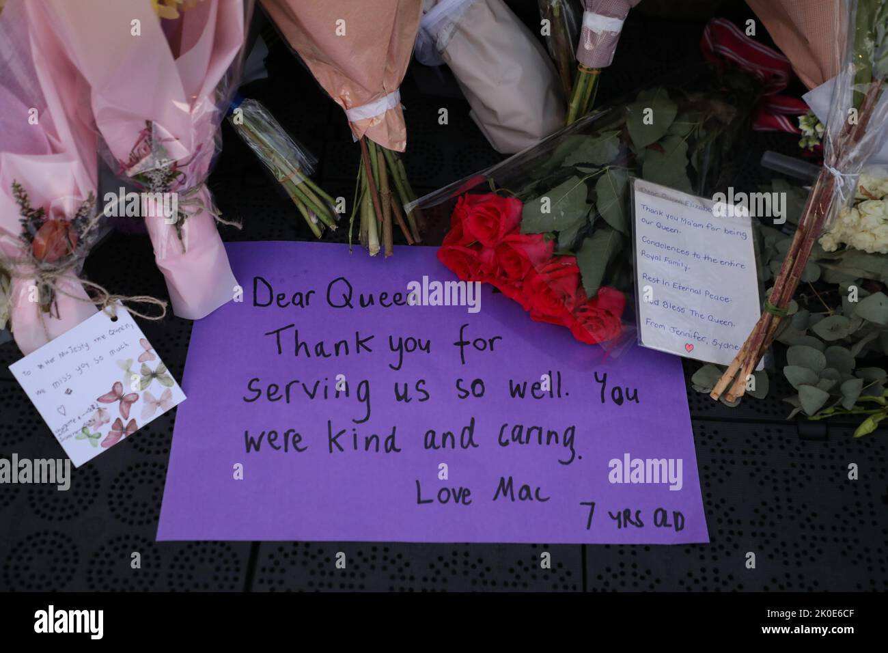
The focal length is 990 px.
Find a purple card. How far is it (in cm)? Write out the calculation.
Position in the image: (419, 415)
Edges: (184, 384), (690, 451)
Apparent span = sqrt((690 - 184)**2 + (451 - 384)**2) = 510 px
Physical span ~ 42.1 cm
Depth = focal length * physical span / apparent span = 990 * 42.1 / 510 = 81.7 cm
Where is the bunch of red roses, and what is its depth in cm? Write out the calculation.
Position in the image: (526, 268)
Edges: (452, 216), (619, 333)
Apparent span = sqrt((619 - 452)**2 + (333 - 216)**2) = 204 px
Physical span ~ 16.8 cm
Depth = focal length * physical span / apparent span = 990 * 16.8 / 204 = 81.5 cm
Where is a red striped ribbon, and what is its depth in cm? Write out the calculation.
Position in the image: (760, 70)
Edges: (712, 18), (798, 132)
Apparent span = sqrt((798 - 712)**2 + (132 - 18)**2) = 143 px
Physical span ~ 13.5 cm
Depth = focal length * physical span / apparent span = 990 * 13.5 / 143 = 93.5 cm
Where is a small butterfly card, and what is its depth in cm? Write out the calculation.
Position in the image: (98, 384)
Edges: (29, 397), (167, 371)
Apparent span = sqrt((167 - 29)**2 + (397 - 371)**2) = 140 px
Physical span ~ 11.2 cm
Depth = focal length * physical span / apparent span = 990 * 11.2 / 140 = 79.2 cm
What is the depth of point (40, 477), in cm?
77.9
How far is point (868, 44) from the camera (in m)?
0.70
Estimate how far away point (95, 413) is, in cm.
78.7
